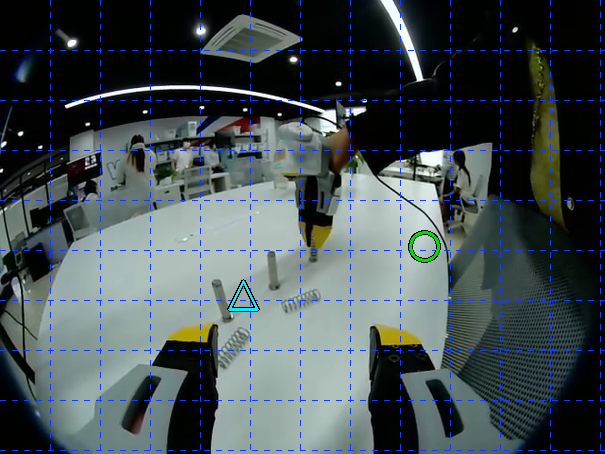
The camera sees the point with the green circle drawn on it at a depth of 39.0 cm.
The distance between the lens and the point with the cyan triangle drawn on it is 27.5 cm.
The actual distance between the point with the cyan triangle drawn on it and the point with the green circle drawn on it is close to 39.1 cm.
